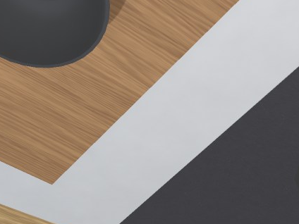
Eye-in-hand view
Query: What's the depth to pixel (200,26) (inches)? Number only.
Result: 12.4
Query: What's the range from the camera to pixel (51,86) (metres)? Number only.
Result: 0.384
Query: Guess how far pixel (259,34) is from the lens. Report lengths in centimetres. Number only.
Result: 31.8
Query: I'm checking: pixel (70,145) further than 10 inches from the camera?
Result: yes
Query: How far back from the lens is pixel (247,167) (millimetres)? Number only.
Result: 1913
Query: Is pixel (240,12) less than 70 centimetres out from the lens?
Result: yes
